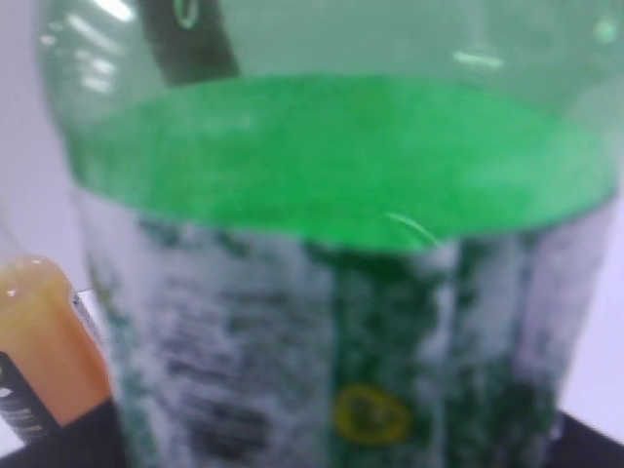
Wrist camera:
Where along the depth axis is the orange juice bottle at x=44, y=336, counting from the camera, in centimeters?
approx. 24.8 cm

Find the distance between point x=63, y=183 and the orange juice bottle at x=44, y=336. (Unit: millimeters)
approx. 210 mm

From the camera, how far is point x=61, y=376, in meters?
approx. 0.255 m

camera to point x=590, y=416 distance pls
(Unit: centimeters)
approx. 24.2 cm

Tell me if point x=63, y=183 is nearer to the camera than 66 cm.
yes

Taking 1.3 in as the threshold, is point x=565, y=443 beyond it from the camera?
yes

